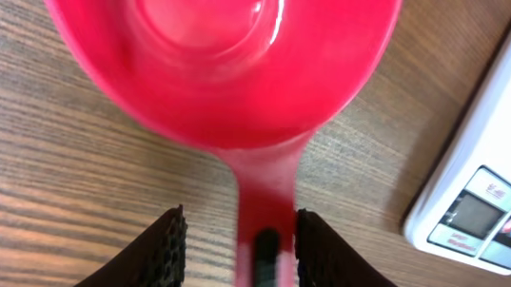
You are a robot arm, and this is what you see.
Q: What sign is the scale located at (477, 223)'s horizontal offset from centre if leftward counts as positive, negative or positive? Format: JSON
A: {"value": "negative"}
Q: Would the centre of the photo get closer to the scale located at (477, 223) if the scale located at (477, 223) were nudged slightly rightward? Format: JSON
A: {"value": "no"}
